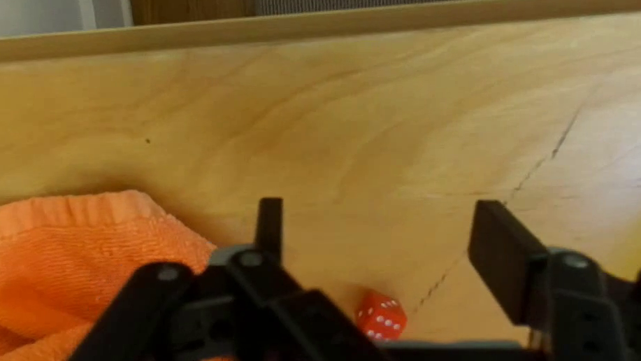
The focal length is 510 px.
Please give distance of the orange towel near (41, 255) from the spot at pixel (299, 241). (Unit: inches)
4.0 inches
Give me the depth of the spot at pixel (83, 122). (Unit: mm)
190 millimetres
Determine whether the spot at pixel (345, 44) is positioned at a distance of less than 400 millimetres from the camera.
Yep
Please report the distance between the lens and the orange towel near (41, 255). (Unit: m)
0.193 metres
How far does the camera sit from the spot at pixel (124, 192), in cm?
18.7 centimetres
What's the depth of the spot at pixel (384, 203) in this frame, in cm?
21.1 centimetres
